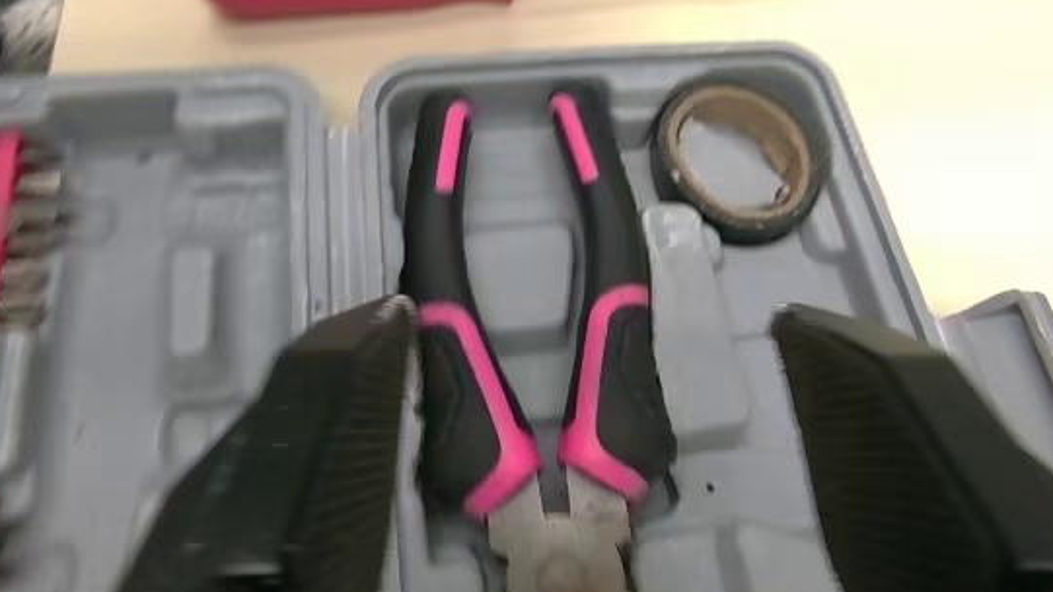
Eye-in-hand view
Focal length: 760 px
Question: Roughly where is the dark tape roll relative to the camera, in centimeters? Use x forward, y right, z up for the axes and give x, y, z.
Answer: (19.2, 6.4, 3.1)

